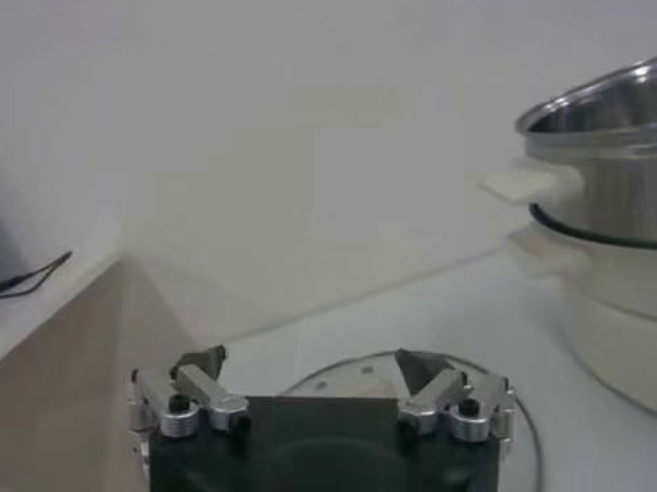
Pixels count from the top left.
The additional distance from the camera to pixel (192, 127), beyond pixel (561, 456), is 25.6 centimetres.
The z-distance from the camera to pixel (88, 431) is 71.9 centimetres.
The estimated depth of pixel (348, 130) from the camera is 60.1 centimetres.
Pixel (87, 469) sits 74.1 centimetres from the camera.
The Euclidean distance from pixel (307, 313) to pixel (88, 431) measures 43.6 centimetres.
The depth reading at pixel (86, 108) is 57.6 centimetres.
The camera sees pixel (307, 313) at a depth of 67.7 centimetres.
